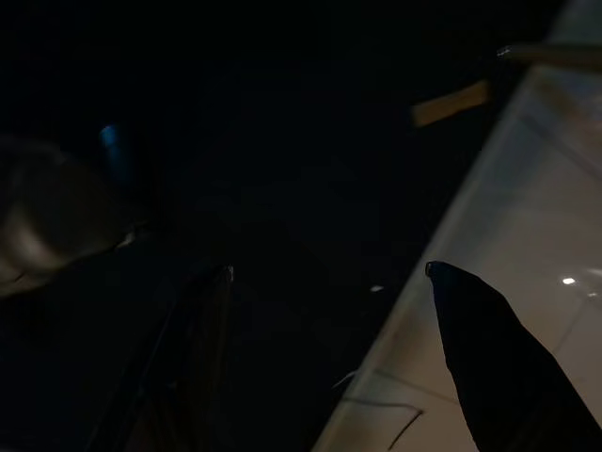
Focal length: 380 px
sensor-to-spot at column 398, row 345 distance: 0.749 meters
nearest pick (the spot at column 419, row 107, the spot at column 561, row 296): the spot at column 419, row 107
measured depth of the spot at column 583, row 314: 0.843 meters
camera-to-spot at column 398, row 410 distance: 0.780 meters
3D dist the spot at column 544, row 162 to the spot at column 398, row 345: 0.474 meters
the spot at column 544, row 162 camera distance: 0.776 meters
